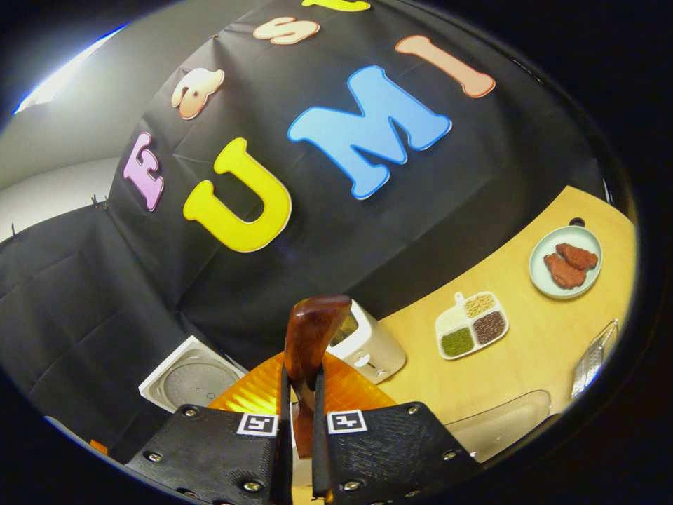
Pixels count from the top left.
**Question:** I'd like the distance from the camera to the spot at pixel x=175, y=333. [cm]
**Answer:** 81.4

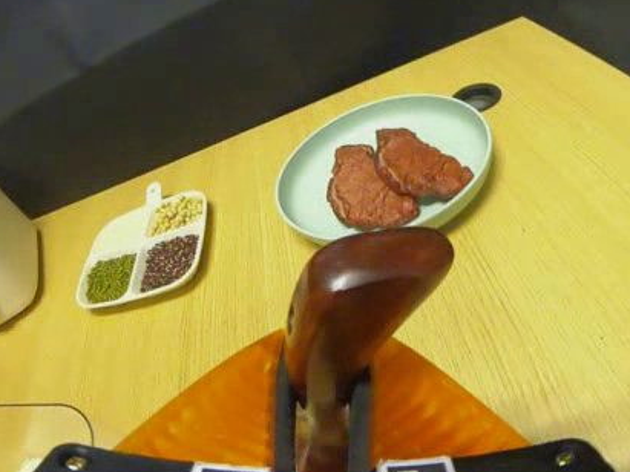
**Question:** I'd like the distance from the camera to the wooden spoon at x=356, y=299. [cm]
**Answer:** 9.1

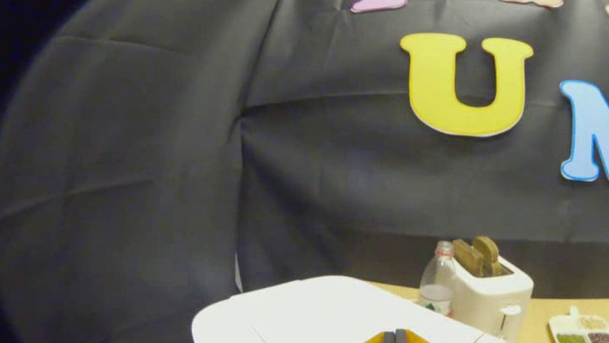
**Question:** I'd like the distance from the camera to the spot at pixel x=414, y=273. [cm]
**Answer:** 61.4

